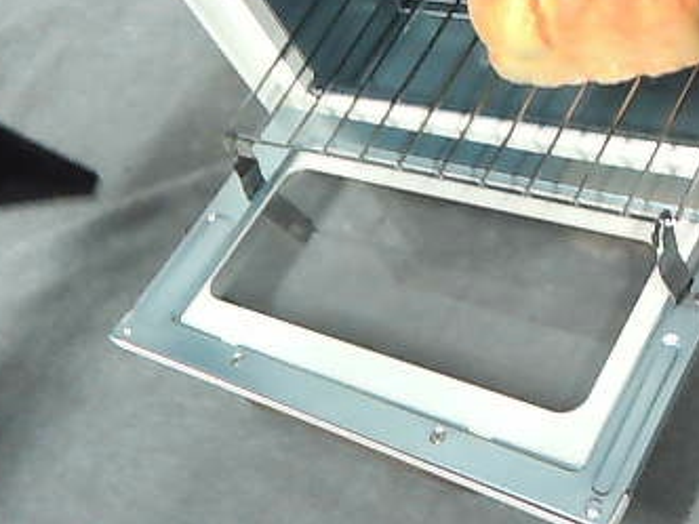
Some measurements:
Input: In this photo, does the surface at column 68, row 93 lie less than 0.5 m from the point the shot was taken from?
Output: no
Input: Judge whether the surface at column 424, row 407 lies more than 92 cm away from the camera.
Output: no
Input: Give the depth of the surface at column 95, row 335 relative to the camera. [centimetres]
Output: 58.2 cm
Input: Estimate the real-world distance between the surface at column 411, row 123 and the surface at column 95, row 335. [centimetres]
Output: 22.6 cm
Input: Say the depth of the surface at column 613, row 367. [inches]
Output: 14.5 in
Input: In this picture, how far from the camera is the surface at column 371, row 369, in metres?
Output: 0.425 m
